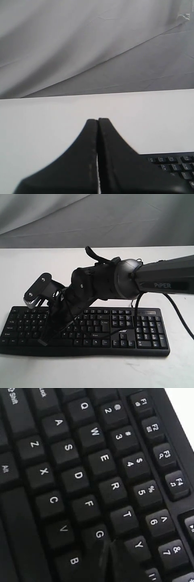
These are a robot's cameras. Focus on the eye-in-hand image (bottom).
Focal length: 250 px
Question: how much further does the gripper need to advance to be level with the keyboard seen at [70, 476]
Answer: Around 1.9 inches.

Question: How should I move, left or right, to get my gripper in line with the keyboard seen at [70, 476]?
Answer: Left.

